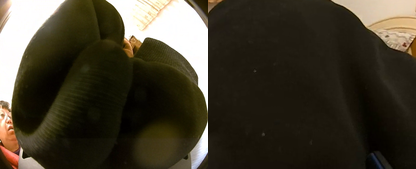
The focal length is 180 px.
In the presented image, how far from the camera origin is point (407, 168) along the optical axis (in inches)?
3.51

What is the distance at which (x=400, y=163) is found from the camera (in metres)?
0.09

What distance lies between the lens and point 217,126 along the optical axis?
69 mm

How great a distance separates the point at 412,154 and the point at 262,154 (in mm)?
87

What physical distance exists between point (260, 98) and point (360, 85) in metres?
0.06

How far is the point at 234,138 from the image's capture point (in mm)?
66

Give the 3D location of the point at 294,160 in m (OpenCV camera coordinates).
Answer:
(-0.007, 0.029, 0.065)

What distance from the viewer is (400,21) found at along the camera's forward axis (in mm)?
1461

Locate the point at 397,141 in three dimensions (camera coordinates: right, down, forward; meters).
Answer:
(0.052, 0.032, 0.095)

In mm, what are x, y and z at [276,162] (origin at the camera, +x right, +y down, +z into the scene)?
(-14, 30, 64)

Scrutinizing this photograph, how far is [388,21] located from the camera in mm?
1548

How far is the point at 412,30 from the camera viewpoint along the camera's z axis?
1.35 m

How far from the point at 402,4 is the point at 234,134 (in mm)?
1873

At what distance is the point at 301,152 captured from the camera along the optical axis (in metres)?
0.07

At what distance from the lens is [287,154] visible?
66mm
